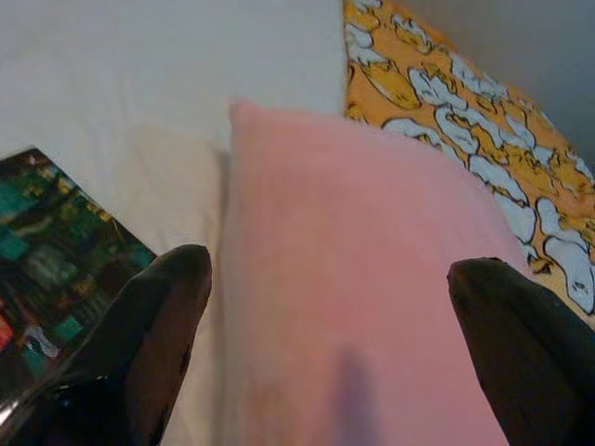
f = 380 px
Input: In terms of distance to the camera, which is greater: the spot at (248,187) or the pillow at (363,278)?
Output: spot at (248,187)
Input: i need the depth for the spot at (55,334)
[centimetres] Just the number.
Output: 21.3
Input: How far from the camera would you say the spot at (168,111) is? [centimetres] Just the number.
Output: 35.3
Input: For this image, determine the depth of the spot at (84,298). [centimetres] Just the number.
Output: 22.9
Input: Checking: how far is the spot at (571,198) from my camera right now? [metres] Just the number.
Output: 0.670
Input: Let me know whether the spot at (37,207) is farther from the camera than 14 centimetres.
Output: Yep.
